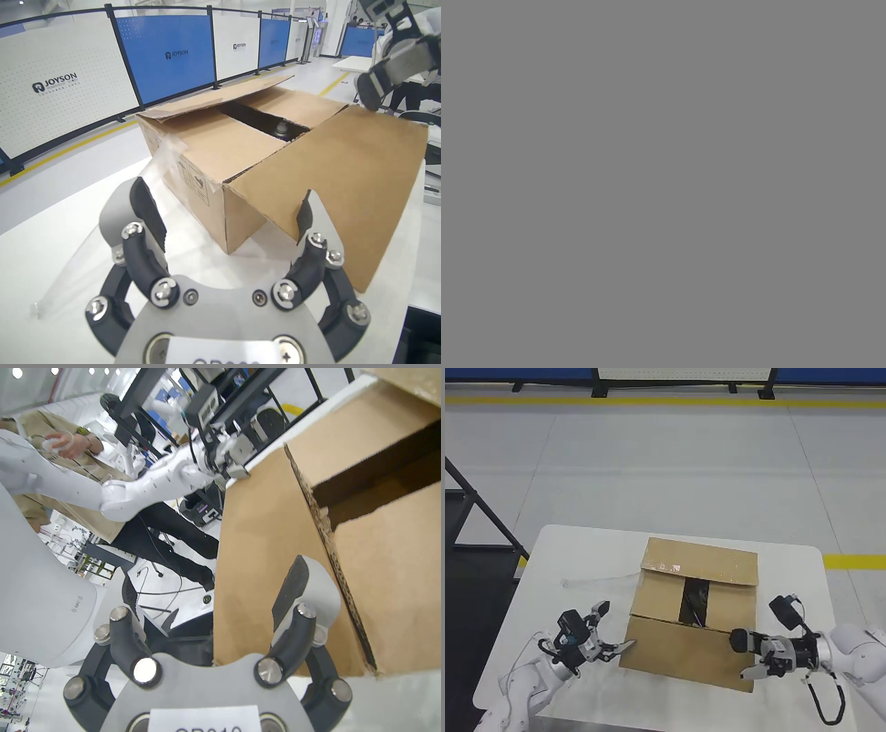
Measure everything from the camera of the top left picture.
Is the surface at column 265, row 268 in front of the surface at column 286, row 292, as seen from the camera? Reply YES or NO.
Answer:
NO
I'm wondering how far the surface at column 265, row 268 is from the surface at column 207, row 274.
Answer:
0.088 m
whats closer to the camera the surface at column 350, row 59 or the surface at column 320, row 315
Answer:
the surface at column 320, row 315
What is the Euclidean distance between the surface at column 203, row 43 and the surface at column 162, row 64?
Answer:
0.827 m
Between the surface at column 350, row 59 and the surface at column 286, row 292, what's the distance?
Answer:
2.204 m
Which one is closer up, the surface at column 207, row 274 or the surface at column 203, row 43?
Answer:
the surface at column 207, row 274
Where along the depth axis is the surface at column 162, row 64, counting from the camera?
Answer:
2.196 m
